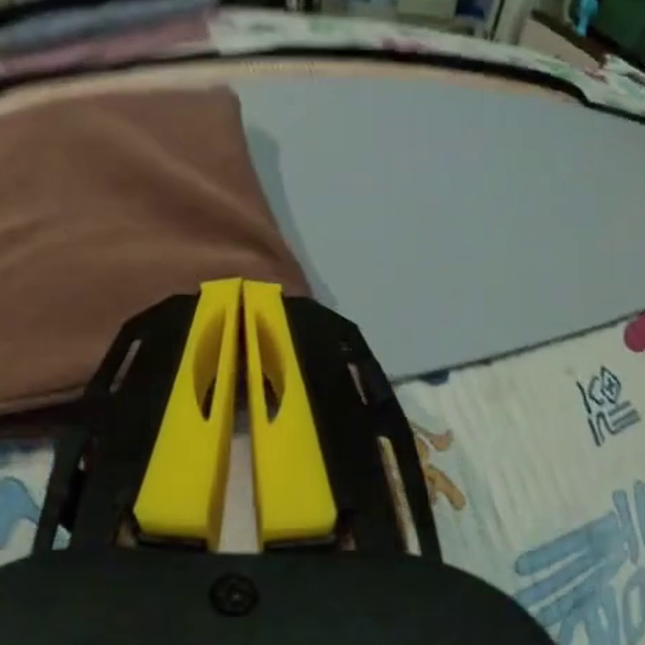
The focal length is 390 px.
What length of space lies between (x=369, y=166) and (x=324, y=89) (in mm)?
251

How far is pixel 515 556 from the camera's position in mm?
290

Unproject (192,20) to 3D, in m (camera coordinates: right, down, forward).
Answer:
(-0.278, -0.731, 0.724)

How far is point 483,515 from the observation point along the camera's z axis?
30.7cm

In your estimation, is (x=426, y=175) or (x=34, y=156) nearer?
(x=34, y=156)

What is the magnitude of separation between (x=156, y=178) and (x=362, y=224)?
0.239 meters

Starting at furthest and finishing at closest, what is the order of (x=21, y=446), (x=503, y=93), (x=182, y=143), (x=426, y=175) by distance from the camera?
(x=503, y=93) → (x=426, y=175) → (x=182, y=143) → (x=21, y=446)

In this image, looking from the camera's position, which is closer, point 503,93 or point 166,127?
point 166,127

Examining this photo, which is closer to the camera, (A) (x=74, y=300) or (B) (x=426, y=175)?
(A) (x=74, y=300)

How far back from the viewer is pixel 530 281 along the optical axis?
0.457 m

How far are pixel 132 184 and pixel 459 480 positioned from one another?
41.4 centimetres

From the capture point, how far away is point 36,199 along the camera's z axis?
0.309 metres

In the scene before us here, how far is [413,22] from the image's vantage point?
291.0 centimetres

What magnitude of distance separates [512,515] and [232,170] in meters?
0.429

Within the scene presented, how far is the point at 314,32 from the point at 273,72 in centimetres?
38.1

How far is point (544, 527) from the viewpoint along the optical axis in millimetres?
308

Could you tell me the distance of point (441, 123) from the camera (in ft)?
2.121

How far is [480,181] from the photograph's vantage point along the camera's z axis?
55.9 centimetres

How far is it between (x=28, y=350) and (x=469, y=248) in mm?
481

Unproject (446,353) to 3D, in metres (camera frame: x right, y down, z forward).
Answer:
(0.122, 0.031, 0.377)

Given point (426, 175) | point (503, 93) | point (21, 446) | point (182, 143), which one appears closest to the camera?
point (21, 446)

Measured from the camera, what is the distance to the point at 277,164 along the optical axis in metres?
0.490

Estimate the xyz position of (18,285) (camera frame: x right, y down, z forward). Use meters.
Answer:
(-0.262, -0.029, 0.268)
